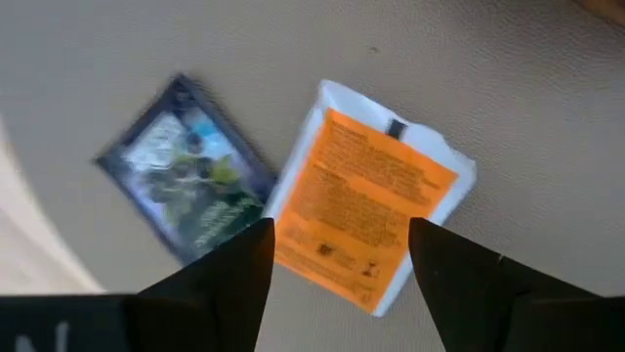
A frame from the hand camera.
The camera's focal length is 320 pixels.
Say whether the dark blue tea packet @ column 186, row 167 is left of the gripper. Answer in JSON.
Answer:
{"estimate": true}
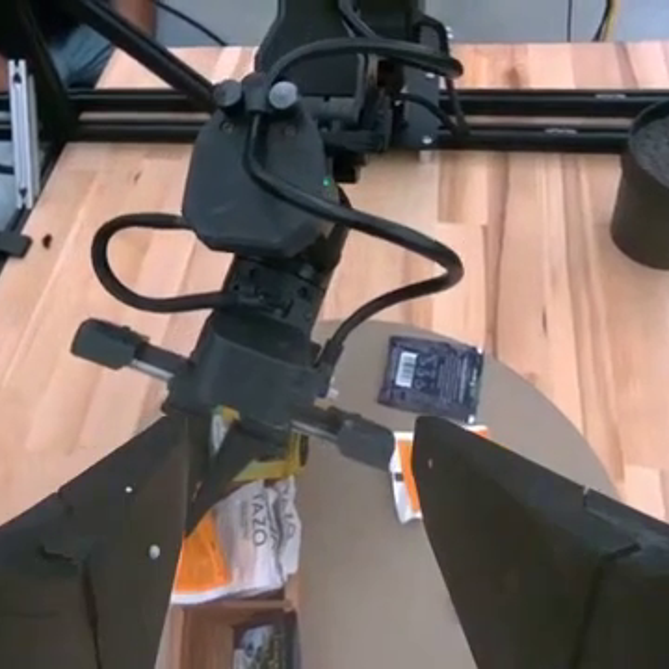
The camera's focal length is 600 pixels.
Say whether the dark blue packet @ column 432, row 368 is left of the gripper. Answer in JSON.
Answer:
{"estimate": false}
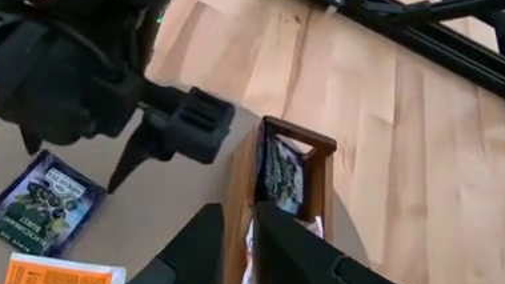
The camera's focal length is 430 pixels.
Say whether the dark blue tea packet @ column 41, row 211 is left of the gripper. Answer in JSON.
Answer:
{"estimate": true}
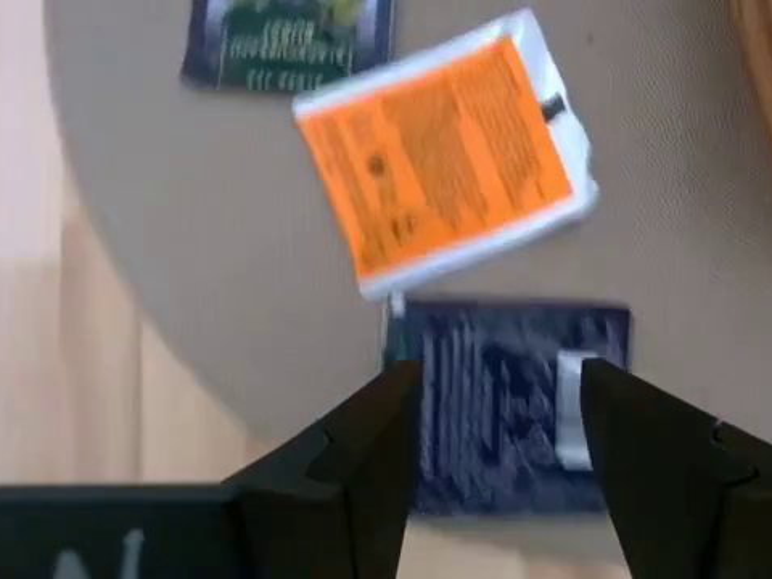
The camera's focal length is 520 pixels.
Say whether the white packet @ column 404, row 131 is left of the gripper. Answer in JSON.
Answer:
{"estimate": true}
